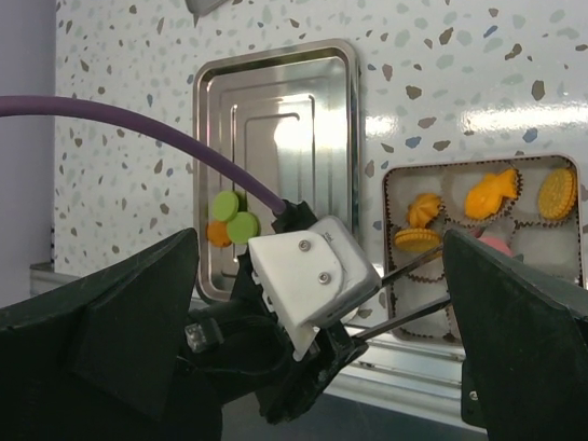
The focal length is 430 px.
Would the orange round sandwich cookie @ (558, 192) appear on the right or left if this photo were shown unmirrored?
Right.
Panning which way, left or right, would carry the orange round sandwich cookie @ (558, 192) out of view before it ever reaches the centre?
Left.
